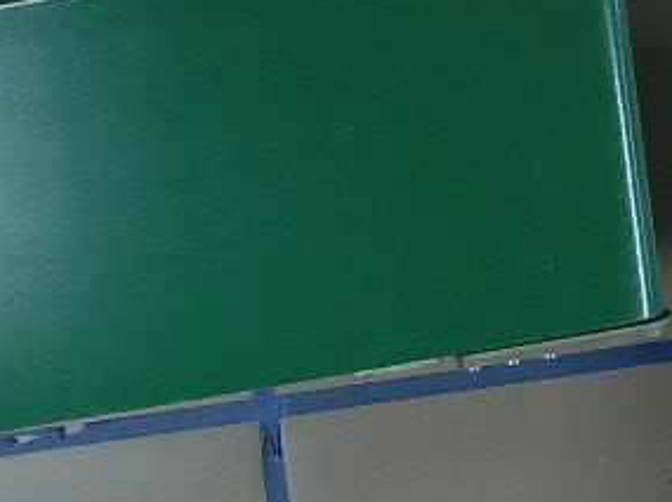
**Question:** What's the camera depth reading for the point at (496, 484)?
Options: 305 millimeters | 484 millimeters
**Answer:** 484 millimeters

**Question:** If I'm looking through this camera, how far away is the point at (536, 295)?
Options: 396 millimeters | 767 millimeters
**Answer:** 396 millimeters

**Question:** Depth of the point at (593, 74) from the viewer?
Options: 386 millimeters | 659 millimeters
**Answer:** 386 millimeters

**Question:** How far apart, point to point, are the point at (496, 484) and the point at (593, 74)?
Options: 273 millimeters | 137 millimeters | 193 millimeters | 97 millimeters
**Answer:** 193 millimeters

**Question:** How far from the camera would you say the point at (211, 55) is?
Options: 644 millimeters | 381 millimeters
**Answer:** 381 millimeters

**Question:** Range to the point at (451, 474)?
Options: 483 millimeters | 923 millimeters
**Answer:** 483 millimeters

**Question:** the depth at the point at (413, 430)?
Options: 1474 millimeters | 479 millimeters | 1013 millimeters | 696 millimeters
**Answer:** 479 millimeters

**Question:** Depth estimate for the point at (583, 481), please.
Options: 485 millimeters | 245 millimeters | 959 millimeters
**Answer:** 485 millimeters

